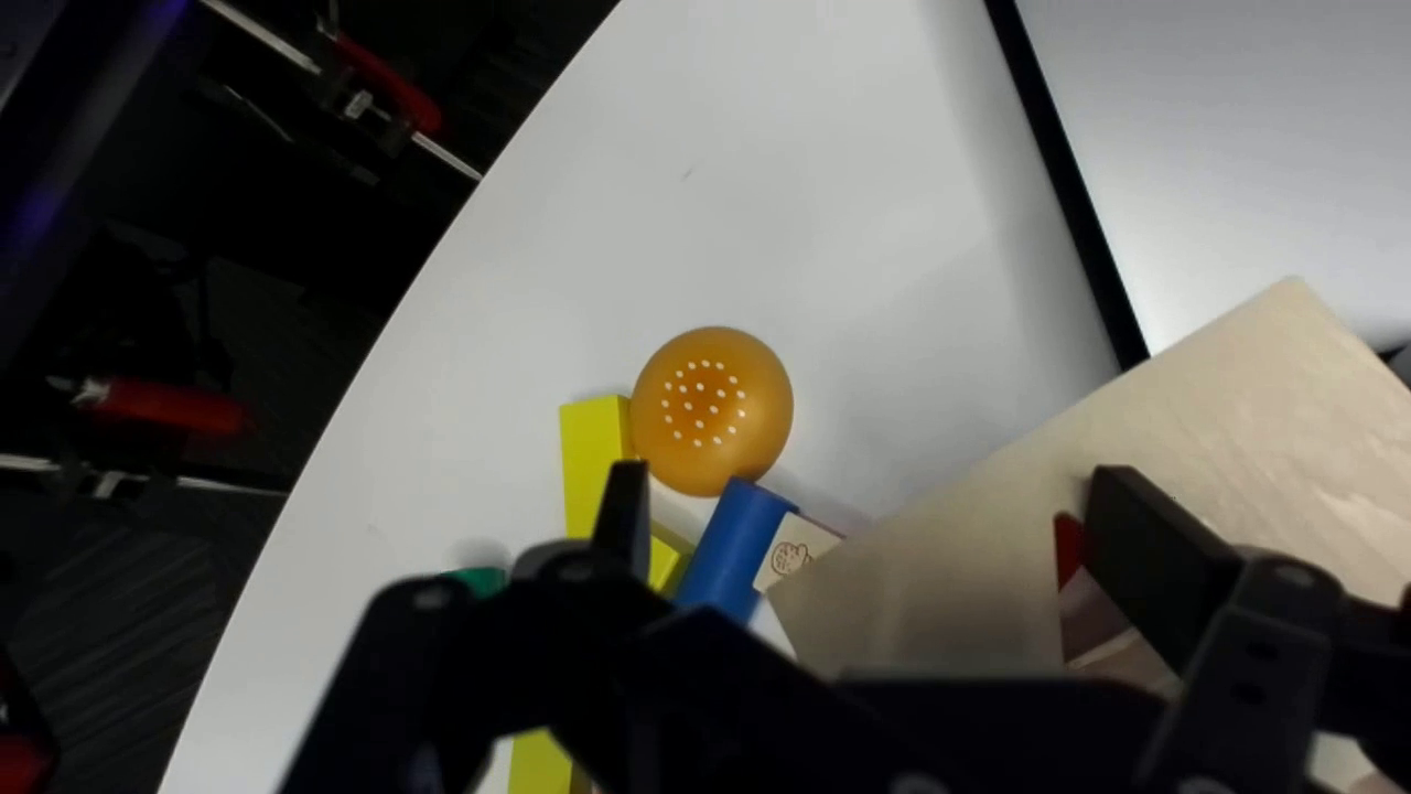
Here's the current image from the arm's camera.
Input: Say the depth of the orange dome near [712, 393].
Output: About 0.315 m.
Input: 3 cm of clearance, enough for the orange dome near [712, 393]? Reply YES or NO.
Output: NO.
